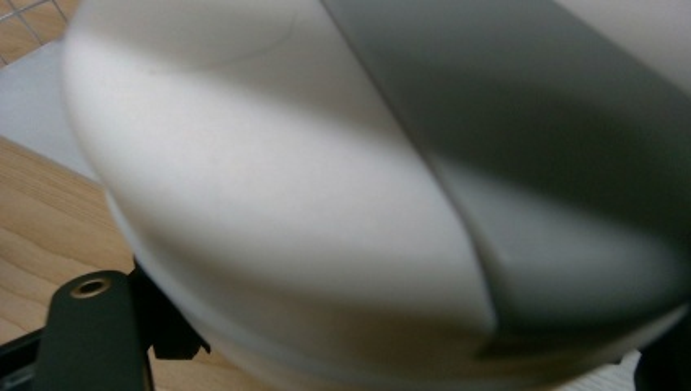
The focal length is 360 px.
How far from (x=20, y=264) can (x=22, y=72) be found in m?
0.141

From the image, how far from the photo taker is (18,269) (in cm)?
16.3

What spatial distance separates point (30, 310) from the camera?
0.497 ft

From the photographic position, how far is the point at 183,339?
2.94 inches

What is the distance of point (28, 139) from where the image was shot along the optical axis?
7.61 inches

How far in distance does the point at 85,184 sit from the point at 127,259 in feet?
0.196

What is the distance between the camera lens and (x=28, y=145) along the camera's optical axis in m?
0.191

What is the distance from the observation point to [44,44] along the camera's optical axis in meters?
0.274

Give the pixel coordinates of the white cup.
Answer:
(310, 202)

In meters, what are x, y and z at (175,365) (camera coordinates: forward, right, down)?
(0.132, -0.063, 0.064)

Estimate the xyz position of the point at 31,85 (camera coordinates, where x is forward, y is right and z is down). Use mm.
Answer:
(221, -196, -69)

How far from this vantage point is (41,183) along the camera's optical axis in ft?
0.632

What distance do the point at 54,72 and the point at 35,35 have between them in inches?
3.44

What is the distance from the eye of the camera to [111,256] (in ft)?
0.547
